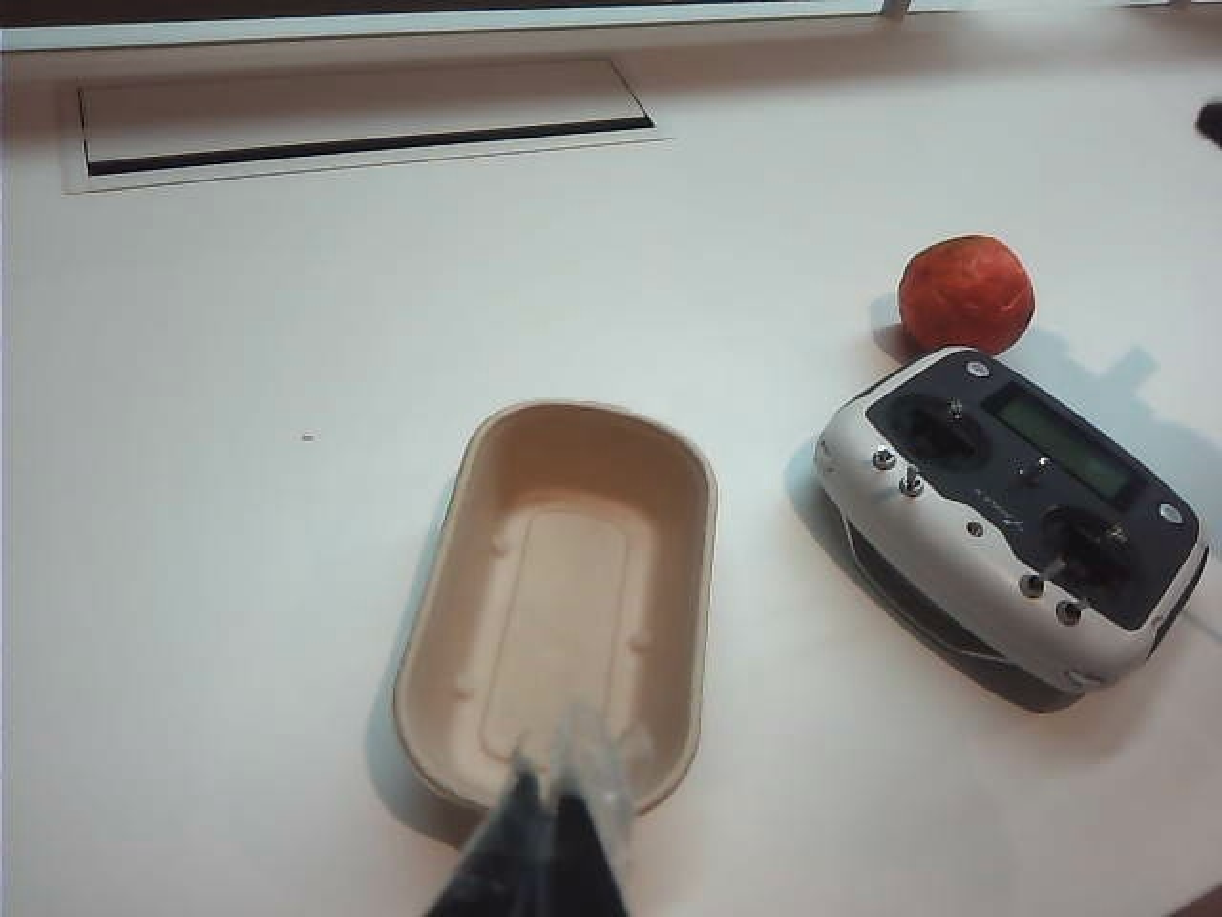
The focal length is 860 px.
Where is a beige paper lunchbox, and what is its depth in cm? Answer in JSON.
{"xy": [566, 597], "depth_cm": 39.7}
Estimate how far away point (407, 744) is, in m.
0.298
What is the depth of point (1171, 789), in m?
0.392
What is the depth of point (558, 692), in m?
0.368
